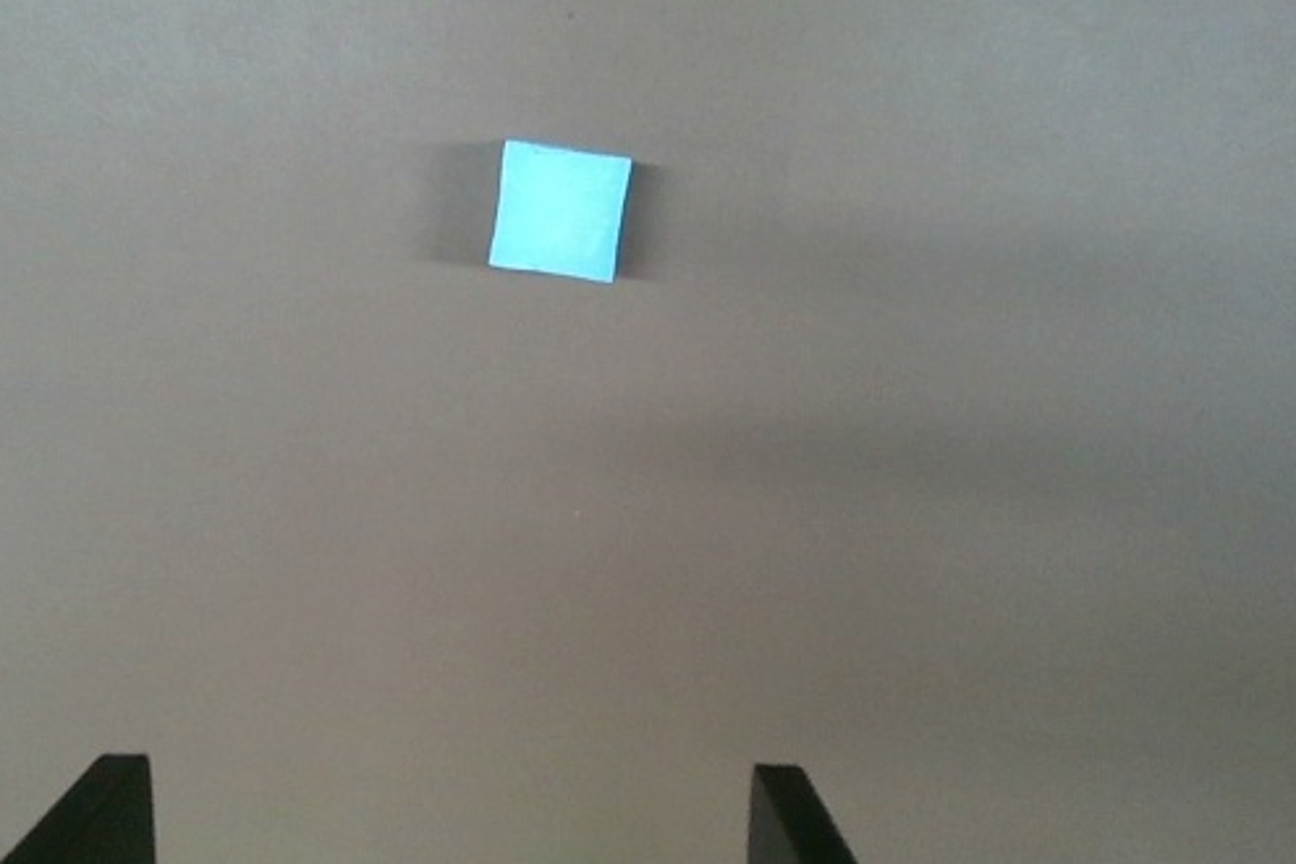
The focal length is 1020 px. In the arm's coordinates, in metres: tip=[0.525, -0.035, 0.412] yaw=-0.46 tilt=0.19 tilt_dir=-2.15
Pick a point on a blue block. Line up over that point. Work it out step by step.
Blue block: at (564, 197)
Spot straight below the gripper: (511, 349)
Gap right in the image ≈ 0.029 m
Gap up in the image ≈ 0.084 m
Image right, in the arm's axes = (cos(yaw), sin(yaw)) = (cos(-0.46), sin(-0.46)) = (0.896, -0.444)
Image up, in the arm's axes = (-sin(yaw), cos(yaw)) = (0.444, 0.896)
Move = gap right × image right + gap up × image up = 0.029 × (0.896, -0.444) + 0.084 × (0.444, 0.896) = (0.063, 0.062) m
New position = tip + move = (0.525, -0.035) + (0.063, 0.062) = (0.588, 0.027) m
Length of the move = √(0.063² + 0.062²) = 0.088 m
Lined up before moving (within 0.02 m)? 0.088 ≥ 0.02, so no
